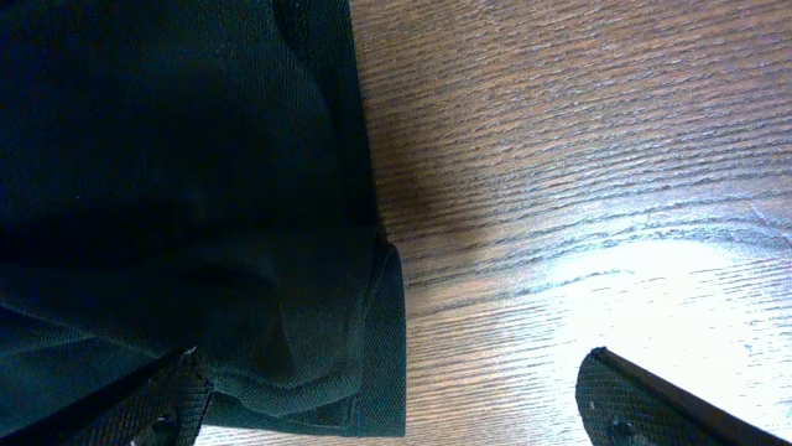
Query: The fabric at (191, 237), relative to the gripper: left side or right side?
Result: Left.
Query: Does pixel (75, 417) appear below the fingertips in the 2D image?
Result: Yes.
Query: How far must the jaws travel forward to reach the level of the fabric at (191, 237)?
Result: Roughly 4.5 centimeters.
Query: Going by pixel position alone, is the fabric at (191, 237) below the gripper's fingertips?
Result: No.
